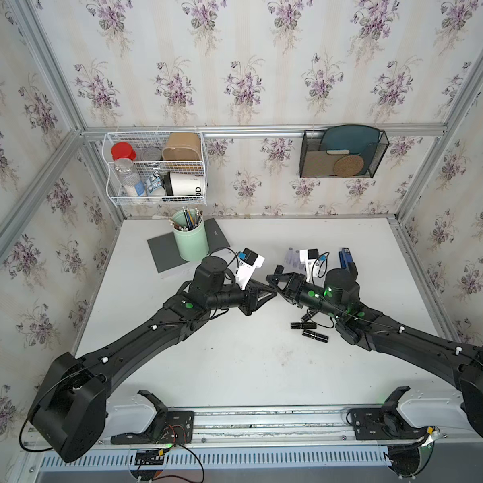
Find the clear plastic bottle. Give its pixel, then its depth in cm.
(128, 180), 92.8 cm
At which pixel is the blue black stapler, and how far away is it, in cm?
(345, 256), 106.9 cm
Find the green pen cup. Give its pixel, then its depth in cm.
(190, 230), 91.8 cm
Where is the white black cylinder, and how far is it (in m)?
(175, 184), 0.956 m
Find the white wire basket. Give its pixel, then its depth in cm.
(155, 168), 95.5 cm
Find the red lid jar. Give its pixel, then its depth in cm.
(119, 150), 92.6 cm
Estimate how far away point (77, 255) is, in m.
0.97
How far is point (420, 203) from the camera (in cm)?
116.1
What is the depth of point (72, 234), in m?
0.94
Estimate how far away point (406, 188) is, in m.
1.18
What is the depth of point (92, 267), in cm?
106.5
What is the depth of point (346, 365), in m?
0.85
